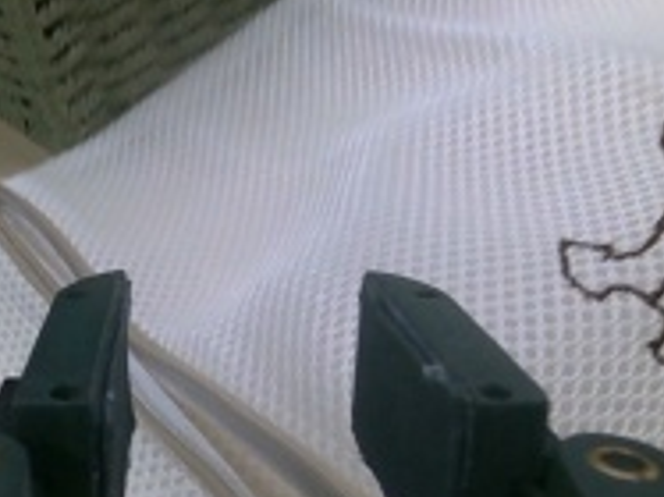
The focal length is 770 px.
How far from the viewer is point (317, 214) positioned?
0.241 m

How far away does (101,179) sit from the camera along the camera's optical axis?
0.258m

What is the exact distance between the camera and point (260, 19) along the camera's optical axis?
32.2cm

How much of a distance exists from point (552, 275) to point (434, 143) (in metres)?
0.063

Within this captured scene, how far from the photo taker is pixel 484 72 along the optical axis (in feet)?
0.924

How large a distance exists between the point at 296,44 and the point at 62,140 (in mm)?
99

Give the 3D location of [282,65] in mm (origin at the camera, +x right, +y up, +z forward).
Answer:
(-20, 70, 302)

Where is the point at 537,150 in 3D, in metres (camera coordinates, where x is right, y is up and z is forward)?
(0.060, 0.029, 0.250)

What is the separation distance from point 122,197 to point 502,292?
0.408 feet

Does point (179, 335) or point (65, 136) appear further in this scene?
point (65, 136)

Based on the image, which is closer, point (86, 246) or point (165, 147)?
point (86, 246)

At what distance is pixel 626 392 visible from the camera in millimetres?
191

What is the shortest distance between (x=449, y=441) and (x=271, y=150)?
7.96 inches

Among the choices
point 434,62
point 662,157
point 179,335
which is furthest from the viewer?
point 434,62

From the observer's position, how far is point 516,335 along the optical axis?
20.1 cm

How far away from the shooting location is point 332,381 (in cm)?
19.3

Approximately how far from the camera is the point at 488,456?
7.7cm

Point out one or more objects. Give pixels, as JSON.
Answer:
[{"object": "drawstring", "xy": [189, 388]}]
